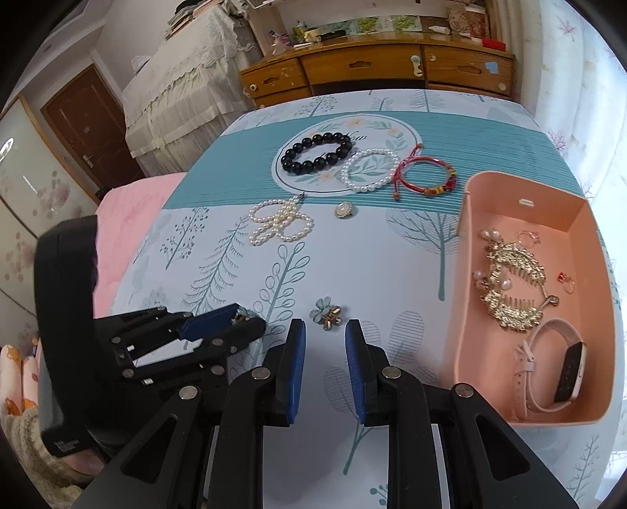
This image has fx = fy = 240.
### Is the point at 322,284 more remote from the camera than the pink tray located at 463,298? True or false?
True

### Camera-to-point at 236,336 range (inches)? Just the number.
5.9

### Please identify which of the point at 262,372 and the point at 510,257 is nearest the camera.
point at 262,372

